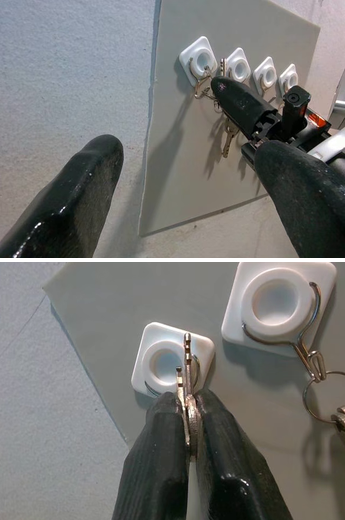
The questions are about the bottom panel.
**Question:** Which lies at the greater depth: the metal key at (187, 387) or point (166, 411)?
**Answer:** metal key at (187, 387)

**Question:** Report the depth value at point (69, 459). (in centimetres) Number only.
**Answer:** 16.7

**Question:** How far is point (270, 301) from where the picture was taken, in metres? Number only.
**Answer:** 0.095

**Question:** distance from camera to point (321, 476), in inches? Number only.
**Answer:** 4.3

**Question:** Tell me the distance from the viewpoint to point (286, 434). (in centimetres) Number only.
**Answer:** 11.0

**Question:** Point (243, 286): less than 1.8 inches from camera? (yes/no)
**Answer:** no

